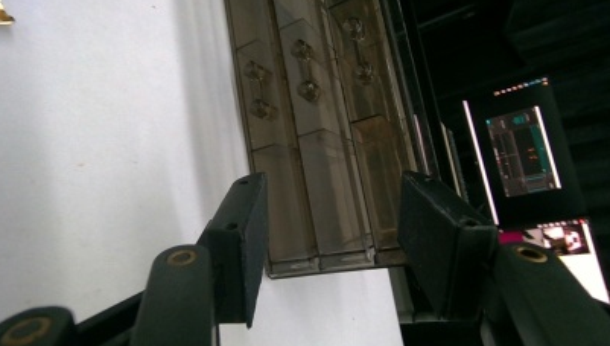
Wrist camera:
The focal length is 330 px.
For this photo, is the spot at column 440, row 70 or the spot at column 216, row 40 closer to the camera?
the spot at column 216, row 40
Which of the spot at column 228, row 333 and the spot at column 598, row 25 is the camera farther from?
the spot at column 598, row 25
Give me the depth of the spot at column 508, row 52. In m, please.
approximately 1.39 metres
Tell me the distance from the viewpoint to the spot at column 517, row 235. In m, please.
approximately 1.31 metres
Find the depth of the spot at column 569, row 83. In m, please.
approximately 1.50 metres
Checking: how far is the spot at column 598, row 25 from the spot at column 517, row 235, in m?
approximately 1.02 metres
